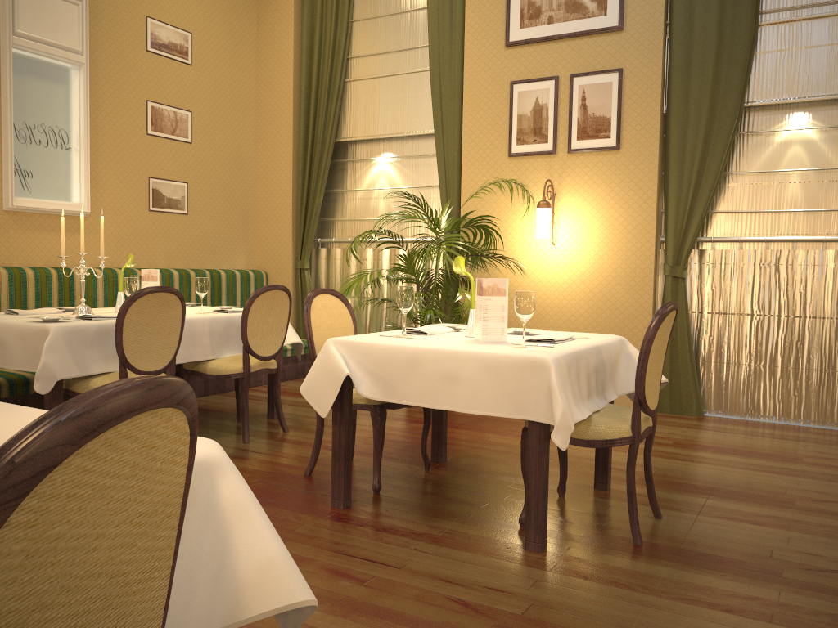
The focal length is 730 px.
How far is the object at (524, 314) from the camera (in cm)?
291.0
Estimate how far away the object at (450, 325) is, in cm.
376.5
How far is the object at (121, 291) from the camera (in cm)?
460.1
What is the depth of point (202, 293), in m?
4.51
